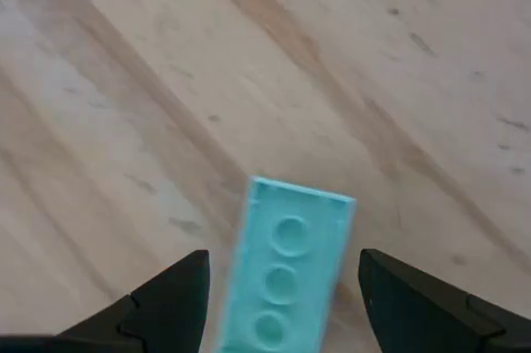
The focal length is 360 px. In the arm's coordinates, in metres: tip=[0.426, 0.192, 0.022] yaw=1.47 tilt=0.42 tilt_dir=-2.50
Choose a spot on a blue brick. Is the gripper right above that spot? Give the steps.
Blue brick: at (283, 284)
Spot straight below the gripper: (290, 255)
Error right in the image ≈ -0.002 m
Error up in the image ≈ -0.010 m
Image right, in the arm's axes = (cos(yaw), sin(yaw)) = (cos(1.47), sin(1.47)) = (0.101, 0.995)
Image up, in the arm's axes = (-sin(yaw), cos(yaw)) = (-0.995, 0.101)
Move = error right · image right + error up · image up = -0.002 · (0.101, 0.995) + (-0.010) · (-0.995, 0.101) = (0.010, -0.003) m
New position = tip + move = (0.426, 0.192) + (0.010, -0.003) = (0.436, 0.189) m
Length of the move = √(0.010² + (-0.003)²) = 0.010 m
Lined up (within 0.02 m)? 0.010 < 0.02, so yes
